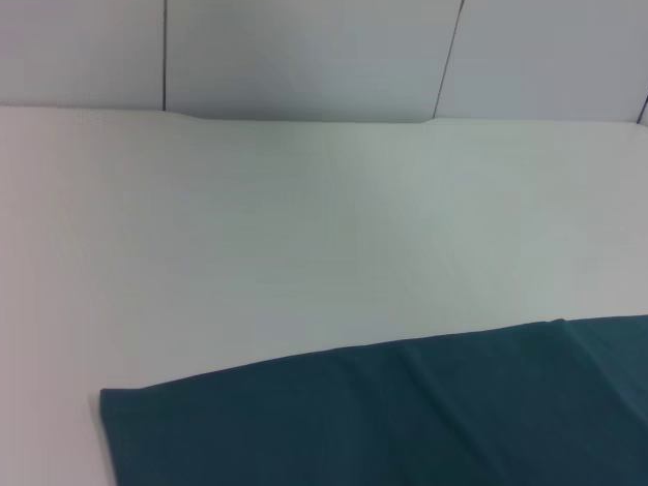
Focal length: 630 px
Q1. Distance between the surface at 331,301 and the surface at 604,432 please
(Unit: cm)
A1. Just about 21.9 cm.

Q2. Need depth of the surface at 85,186 from the camera. (Unit: cm)
A2. Somewhere near 62.2 cm.

Q3. What's the distance to the surface at 152,112 from the camera position (cm)?
A3. It's roughly 80.9 cm from the lens.

Q4. The surface at 415,103 is how far from the surface at 85,186 (cm)?
A4. Looks like 49.7 cm.

Q5. I want to know how far the surface at 599,387 is from the surface at 152,112. (Unit: cm)
A5. Somewhere around 60.6 cm.

Q6. Looking at this photo, what's the depth of the surface at 248,114 (cm)?
A6. About 85.0 cm.

